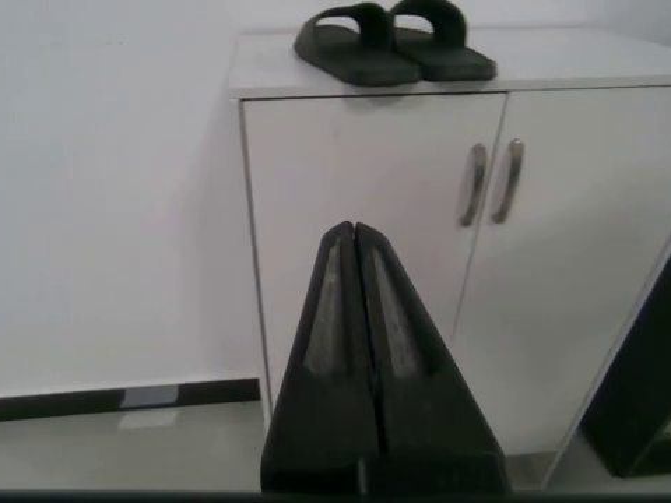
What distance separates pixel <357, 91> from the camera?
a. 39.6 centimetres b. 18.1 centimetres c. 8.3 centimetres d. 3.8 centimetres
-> a. 39.6 centimetres
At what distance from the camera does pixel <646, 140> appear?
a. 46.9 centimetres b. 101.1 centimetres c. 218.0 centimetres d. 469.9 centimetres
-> a. 46.9 centimetres
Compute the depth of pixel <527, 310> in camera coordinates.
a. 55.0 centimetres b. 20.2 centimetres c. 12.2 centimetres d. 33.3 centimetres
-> a. 55.0 centimetres
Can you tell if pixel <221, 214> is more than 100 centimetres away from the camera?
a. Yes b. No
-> b. No
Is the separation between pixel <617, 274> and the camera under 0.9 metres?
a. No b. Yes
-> b. Yes
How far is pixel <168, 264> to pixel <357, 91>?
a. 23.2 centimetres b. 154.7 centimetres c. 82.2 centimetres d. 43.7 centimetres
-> d. 43.7 centimetres
